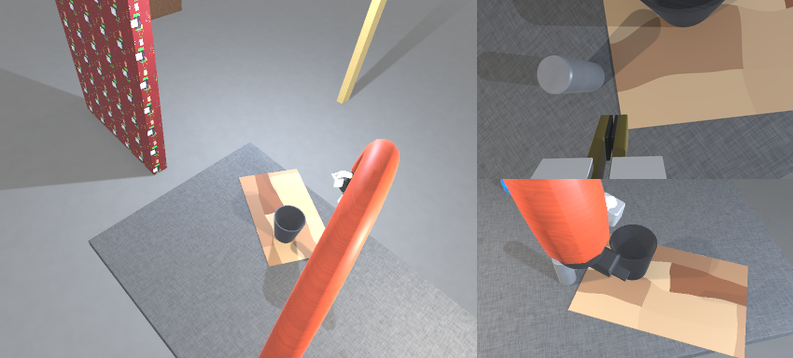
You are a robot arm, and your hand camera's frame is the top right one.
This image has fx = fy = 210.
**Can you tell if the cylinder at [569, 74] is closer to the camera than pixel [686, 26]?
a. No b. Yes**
b.

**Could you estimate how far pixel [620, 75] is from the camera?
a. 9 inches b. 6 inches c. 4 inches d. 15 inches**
a.

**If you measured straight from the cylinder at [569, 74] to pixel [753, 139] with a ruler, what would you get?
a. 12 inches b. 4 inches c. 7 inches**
c.

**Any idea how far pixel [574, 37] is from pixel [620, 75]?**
3 inches

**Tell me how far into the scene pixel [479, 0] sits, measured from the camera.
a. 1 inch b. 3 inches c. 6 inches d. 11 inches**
d.

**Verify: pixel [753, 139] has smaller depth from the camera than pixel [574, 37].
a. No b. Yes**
b.

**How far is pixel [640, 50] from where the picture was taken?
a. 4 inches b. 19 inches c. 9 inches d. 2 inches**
c.

